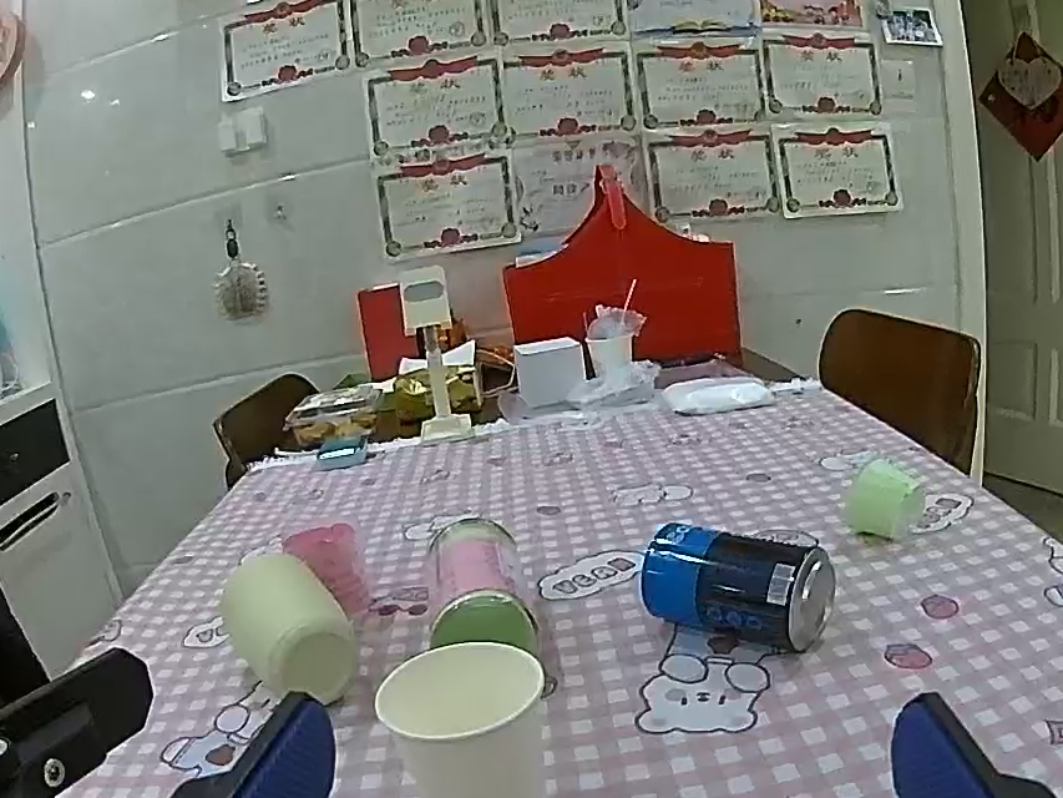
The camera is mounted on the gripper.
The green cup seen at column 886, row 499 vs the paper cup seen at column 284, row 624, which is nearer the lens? It's the paper cup.
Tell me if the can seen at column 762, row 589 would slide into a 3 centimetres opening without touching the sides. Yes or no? No.
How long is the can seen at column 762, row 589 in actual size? I make the can seen at column 762, row 589 about 12.1 centimetres.
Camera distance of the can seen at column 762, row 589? It's 44.5 centimetres away.
